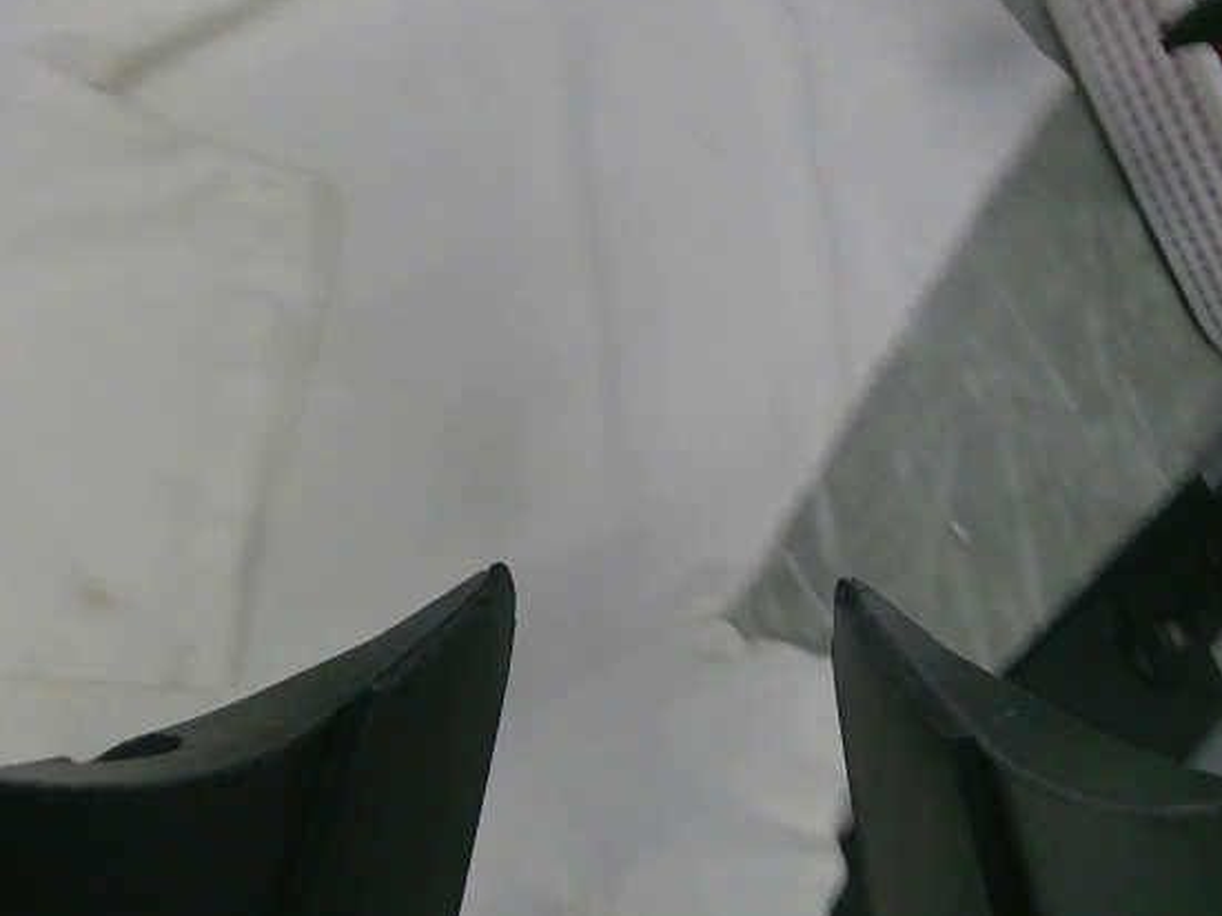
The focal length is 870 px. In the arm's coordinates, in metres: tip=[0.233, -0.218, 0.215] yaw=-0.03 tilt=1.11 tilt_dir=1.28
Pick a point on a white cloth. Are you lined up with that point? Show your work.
White cloth: pixel (657, 196)
Going straight down, the gripper lands at: (444, 612)
Gap right in the image ≈ 0.081 m
Gap up in the image ≈ 0.184 m
Image right, in the arm's axes = (cos(yaw), sin(yaw)) = (cos(-0.03), sin(-0.03)) = (1.000, -0.030)
Image up, in the arm's axes = (-sin(yaw), cos(yaw)) = (0.030, 1.000)
Move = gap right × image right + gap up × image up = 0.081 × (1.000, -0.030) + 0.184 × (0.030, 1.000) = (0.087, 0.182) m
Target = tip + move = (0.233, -0.218) + (0.087, 0.182) = (0.320, -0.036) m
Length of the move = √(0.087² + 0.182²) = 0.202 m
Lined up (within 0.02 m)? 0.202 ≥ 0.02, so no
